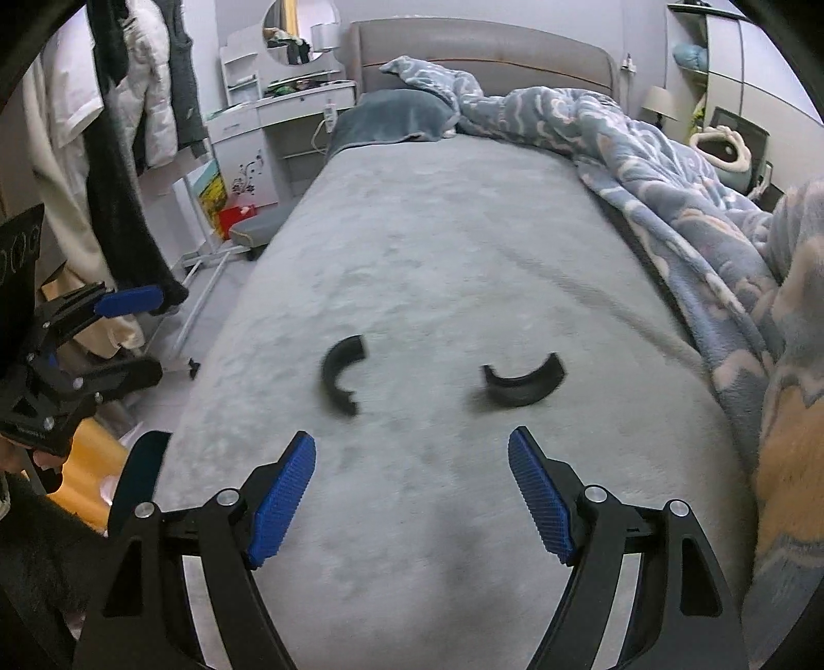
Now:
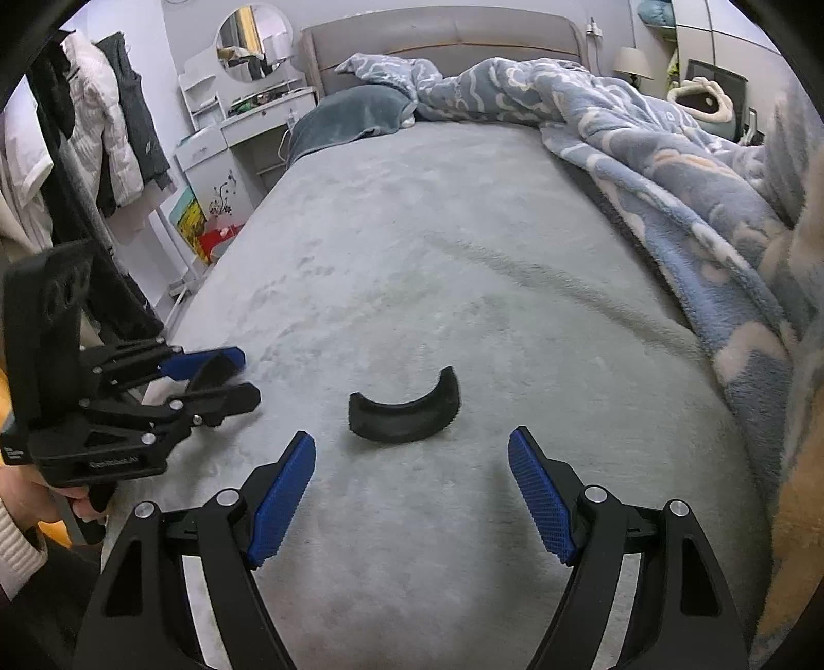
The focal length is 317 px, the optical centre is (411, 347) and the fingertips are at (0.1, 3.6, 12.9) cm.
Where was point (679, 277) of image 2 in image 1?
[692, 311]
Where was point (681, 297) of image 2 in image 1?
[692, 326]
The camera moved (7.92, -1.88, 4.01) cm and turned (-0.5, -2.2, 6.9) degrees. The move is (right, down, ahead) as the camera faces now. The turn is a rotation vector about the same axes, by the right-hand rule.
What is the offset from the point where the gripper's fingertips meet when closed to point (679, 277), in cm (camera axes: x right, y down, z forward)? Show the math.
Same point in image 1: (692, 311)
Lens distortion: too large to triangulate
Estimated depth ≈ 15.7 cm
Right of the camera ≈ 18.6 cm
Down from the camera ≈ -4.9 cm
Offset = (right, down, depth) − fingertips = (18.6, -4.9, 15.7) − (0.1, 3.6, 12.9) = (18.5, -8.5, 2.8) cm
If I closed now, would that point be between the fingertips? no
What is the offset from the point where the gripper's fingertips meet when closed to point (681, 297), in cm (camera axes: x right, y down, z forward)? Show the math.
Same point in image 1: (692, 326)
Lens distortion: too large to triangulate
Estimated depth ≈ 15.6 cm
Right of the camera ≈ 18.5 cm
Down from the camera ≈ -3.5 cm
Offset = (right, down, depth) − fingertips = (18.5, -3.5, 15.6) − (0.1, 3.6, 12.9) = (18.4, -7.1, 2.7) cm
If I closed now, would that point be between the fingertips? no
